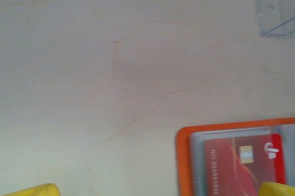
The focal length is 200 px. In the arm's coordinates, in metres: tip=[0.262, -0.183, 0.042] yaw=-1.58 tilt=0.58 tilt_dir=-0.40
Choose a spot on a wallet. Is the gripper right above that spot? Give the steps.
Wallet: pixel (181, 175)
Spot straight below the gripper: (147, 181)
Gap right in the image: about 0.021 m
Gap up in the image: about 0.002 m
Image right, in the arm's axes = (cos(yaw), sin(yaw)) = (cos(-1.58), sin(-1.58)) = (-0.009, -1.000)
Image up, in the arm's axes = (-sin(yaw), cos(yaw)) = (1.000, -0.009)
Move = gap right * image right + gap up * image up = 0.021 * (-0.009, -1.000) + 0.002 * (1.000, -0.009) = (0.002, -0.021) m
Target = tip + move = (0.262, -0.183) + (0.002, -0.021) = (0.264, -0.204) m
Distance to move = sqrt(0.002^2 + (-0.021)^2) = 0.021 m
Lined up (within 0.02 m)? 0.021 >= 0.02, so no
